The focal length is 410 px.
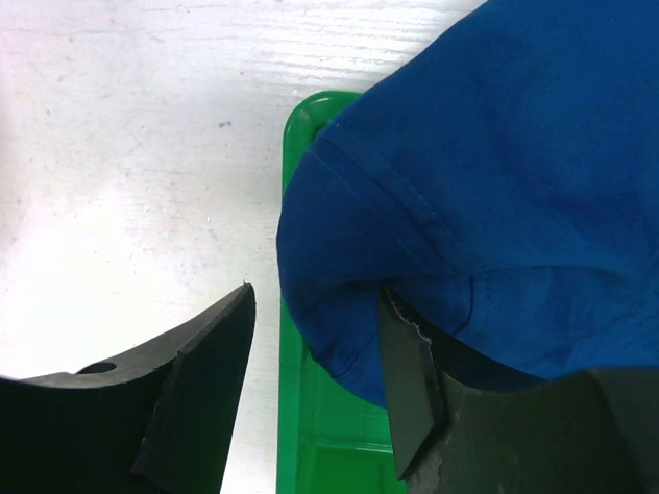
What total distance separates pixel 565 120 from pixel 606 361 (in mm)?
137

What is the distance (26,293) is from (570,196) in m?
0.305

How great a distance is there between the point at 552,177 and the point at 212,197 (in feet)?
0.575

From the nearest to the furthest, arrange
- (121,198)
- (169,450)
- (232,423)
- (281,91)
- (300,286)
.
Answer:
(169,450), (232,423), (300,286), (281,91), (121,198)

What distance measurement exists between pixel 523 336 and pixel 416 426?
3.36 inches

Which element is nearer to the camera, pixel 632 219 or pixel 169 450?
pixel 169 450

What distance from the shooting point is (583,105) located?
0.108 metres

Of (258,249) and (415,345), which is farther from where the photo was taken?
(258,249)

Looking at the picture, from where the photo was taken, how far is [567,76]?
0.349ft

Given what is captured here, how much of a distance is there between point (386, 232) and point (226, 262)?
15.2 cm

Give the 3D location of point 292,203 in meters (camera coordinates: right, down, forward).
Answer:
(-0.012, -0.014, 0.131)

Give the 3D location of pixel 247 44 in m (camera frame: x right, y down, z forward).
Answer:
(-0.041, -0.100, 0.202)

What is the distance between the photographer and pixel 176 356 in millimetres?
83

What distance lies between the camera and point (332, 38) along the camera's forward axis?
7.83 inches

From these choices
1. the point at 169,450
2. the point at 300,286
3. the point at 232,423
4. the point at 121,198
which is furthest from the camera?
the point at 121,198

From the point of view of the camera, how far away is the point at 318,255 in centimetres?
12.9

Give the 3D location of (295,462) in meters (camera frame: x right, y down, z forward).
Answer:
(-0.018, 0.115, 0.215)

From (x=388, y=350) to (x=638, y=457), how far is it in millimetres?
86

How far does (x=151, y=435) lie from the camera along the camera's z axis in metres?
0.061

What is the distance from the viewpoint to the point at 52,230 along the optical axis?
0.804 feet

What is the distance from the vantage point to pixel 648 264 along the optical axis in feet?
0.412

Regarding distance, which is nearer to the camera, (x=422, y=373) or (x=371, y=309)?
(x=422, y=373)

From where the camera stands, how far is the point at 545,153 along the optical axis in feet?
0.361
